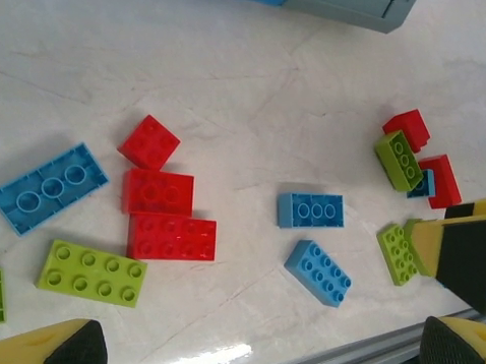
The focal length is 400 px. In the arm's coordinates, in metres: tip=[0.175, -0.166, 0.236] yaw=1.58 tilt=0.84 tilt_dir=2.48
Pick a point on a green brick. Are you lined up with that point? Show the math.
Green brick: at (76, 270)
Spot straight below the gripper: (82, 287)
Gap right in the picture ≈ -0.003 m
Gap up in the picture ≈ 0.010 m
Picture right, in the arm's axes = (cos(yaw), sin(yaw)) = (cos(1.58), sin(1.58)) = (-0.009, 1.000)
Picture up, in the arm's axes = (-sin(yaw), cos(yaw)) = (-1.000, -0.009)
Move = gap right × picture right + gap up × picture up = -0.003 × (-0.009, 1.000) + 0.010 × (-1.000, -0.009) = (-0.010, -0.003) m
Goal = tip + move = (0.175, -0.166) + (-0.010, -0.003) = (0.165, -0.169) m
Distance to move = √((-0.010)² + (-0.003)²) = 0.010 m
Lined up (within 0.02 m)? 0.010 < 0.02, so yes
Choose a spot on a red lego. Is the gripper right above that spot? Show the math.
Red lego: at (150, 143)
Spot straight below the gripper: (82, 287)
Gap right in the picture ≈ 0.041 m
Gap up in the picture ≈ 0.101 m
Picture right, in the arm's axes = (cos(yaw), sin(yaw)) = (cos(1.58), sin(1.58)) = (-0.009, 1.000)
Picture up, in the arm's axes = (-sin(yaw), cos(yaw)) = (-1.000, -0.009)
Move = gap right × picture right + gap up × picture up = 0.041 × (-0.009, 1.000) + 0.101 × (-1.000, -0.009) = (-0.101, 0.040) m
Goal = tip + move = (0.175, -0.166) + (-0.101, 0.040) = (0.074, -0.126) m
Distance to move = √((-0.101)² + 0.040²) = 0.109 m
Lined up (within 0.02 m)? 0.109 ≥ 0.02, so no
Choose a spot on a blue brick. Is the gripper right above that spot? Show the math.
Blue brick: at (43, 192)
Spot straight below the gripper: (82, 287)
Gap right in the picture ≈ -0.026 m
Gap up in the picture ≈ 0.058 m
Picture right, in the arm's axes = (cos(yaw), sin(yaw)) = (cos(1.58), sin(1.58)) = (-0.009, 1.000)
Picture up, in the arm's axes = (-sin(yaw), cos(yaw)) = (-1.000, -0.009)
Move = gap right × picture right + gap up × picture up = -0.026 × (-0.009, 1.000) + 0.058 × (-1.000, -0.009) = (-0.058, -0.027) m
Goal = tip + move = (0.175, -0.166) + (-0.058, -0.027) = (0.117, -0.193) m
Distance to move = √((-0.058)² + (-0.027)²) = 0.064 m
Lined up (within 0.02 m)? 0.064 ≥ 0.02, so no
